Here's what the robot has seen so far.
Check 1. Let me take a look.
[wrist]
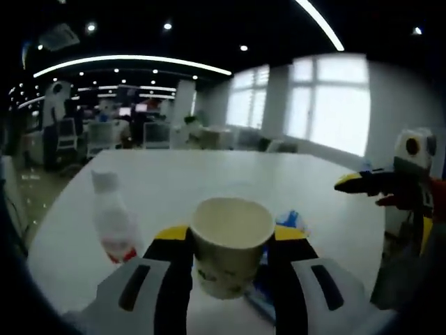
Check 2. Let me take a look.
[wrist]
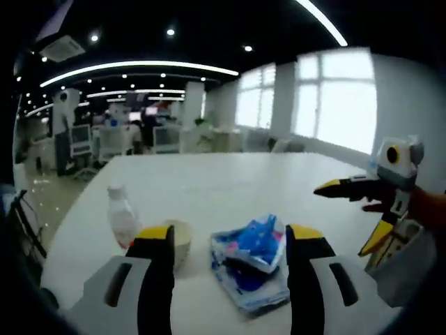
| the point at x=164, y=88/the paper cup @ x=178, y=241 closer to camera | the paper cup @ x=178, y=241 |
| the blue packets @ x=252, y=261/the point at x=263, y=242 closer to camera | the blue packets @ x=252, y=261 |
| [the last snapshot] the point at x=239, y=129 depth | 3.72 m |
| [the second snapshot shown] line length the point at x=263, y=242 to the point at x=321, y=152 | 2.58 m |
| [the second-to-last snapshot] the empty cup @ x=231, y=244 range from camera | 0.08 m |
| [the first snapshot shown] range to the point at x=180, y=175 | 0.57 m |
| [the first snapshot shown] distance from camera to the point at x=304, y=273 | 0.05 m |
